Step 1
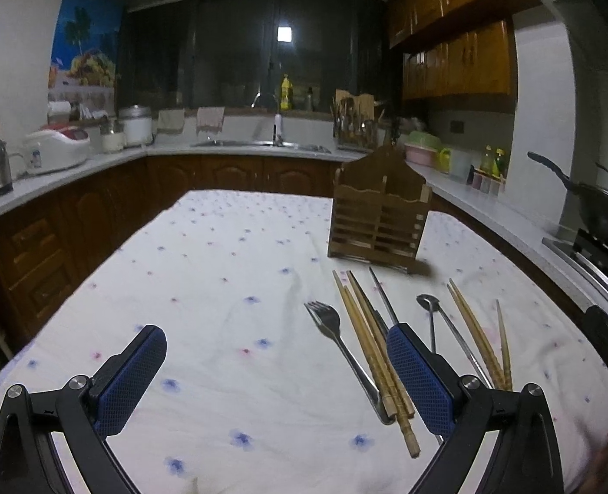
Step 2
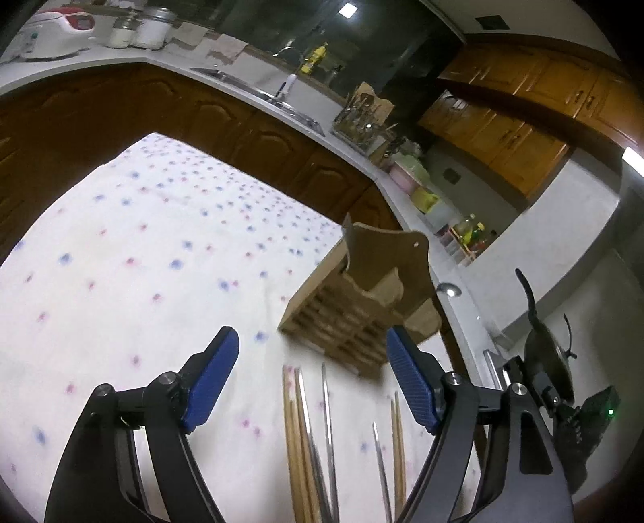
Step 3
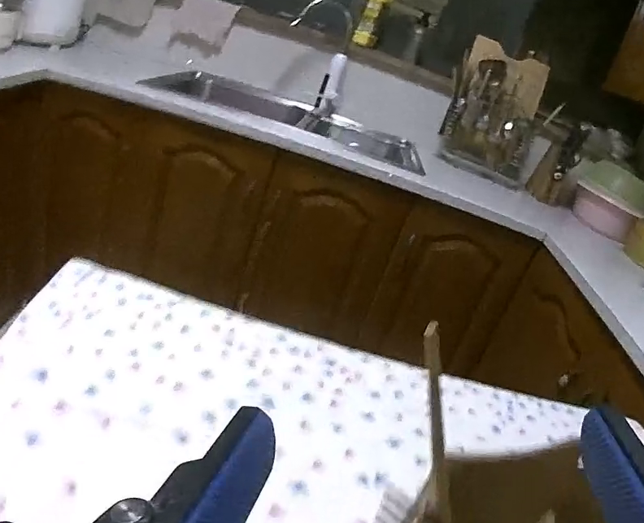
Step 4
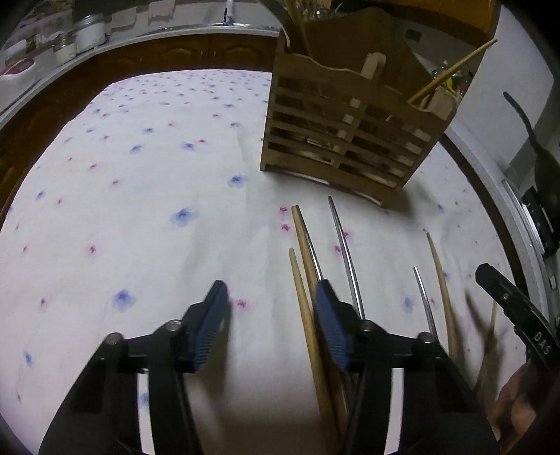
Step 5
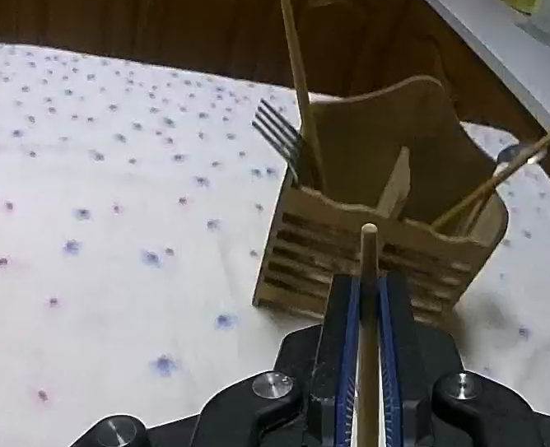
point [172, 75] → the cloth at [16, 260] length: 335 mm
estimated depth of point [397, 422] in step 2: 286 mm
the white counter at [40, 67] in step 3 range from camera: 1126 mm
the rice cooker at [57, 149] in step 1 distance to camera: 688 mm
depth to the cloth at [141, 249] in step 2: 239 mm
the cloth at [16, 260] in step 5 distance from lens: 346 mm
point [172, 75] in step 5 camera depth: 599 mm
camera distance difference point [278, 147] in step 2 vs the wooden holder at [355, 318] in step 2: 859 mm
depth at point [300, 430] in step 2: 215 mm
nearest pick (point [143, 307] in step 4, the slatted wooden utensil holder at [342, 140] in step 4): point [143, 307] in step 4
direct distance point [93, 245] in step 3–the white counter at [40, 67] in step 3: 521 mm
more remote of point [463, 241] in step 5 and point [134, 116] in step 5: point [134, 116] in step 5
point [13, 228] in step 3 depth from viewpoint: 1264 mm
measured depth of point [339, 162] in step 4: 178 mm
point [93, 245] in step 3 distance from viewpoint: 1339 mm
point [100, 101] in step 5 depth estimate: 517 mm
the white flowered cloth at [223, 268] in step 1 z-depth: 356 mm
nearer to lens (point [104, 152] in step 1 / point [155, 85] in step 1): point [104, 152] in step 1
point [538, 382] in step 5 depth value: 371 mm
